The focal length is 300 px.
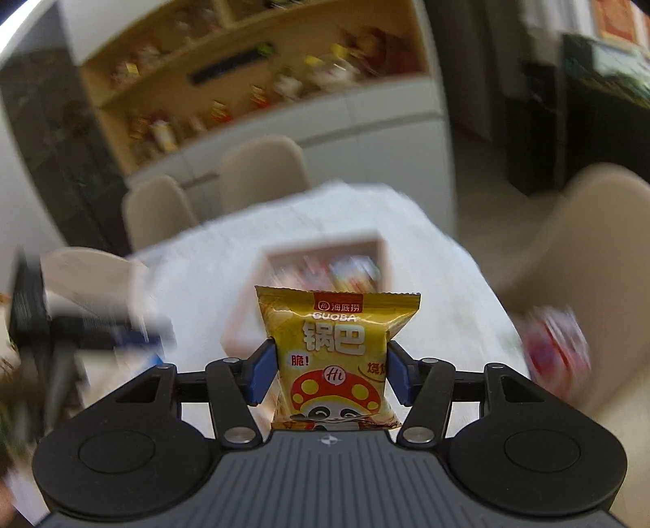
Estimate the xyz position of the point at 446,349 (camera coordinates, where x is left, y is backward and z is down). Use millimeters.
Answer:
(-143, -342, 90)

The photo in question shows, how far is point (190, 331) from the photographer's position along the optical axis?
1.624ft

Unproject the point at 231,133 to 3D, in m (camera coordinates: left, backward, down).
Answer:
(0.479, -1.301, -0.696)

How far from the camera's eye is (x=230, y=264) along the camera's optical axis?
0.626 metres

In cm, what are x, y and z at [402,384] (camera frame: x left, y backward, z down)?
(-2.5, -9.8, 3.8)

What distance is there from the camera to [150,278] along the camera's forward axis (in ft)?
2.361

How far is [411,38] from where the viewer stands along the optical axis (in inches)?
43.96

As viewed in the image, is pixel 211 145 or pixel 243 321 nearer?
pixel 243 321

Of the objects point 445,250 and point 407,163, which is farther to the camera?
point 407,163

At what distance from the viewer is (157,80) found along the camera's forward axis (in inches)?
49.79

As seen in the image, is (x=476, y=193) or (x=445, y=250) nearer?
(x=445, y=250)

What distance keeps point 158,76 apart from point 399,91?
1.335m

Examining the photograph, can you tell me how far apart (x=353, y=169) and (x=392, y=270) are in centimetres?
109.2

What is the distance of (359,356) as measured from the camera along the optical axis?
119 mm

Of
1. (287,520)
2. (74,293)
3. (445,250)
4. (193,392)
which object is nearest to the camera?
(287,520)

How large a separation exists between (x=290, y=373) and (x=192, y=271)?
608mm

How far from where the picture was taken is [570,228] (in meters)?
0.496

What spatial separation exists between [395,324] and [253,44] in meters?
1.718

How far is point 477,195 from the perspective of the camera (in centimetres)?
207.7

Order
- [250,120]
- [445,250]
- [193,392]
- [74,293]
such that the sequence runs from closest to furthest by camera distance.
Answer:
[193,392]
[445,250]
[74,293]
[250,120]

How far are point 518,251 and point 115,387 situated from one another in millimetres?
1930

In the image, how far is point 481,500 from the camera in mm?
36

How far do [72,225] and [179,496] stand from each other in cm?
236.8
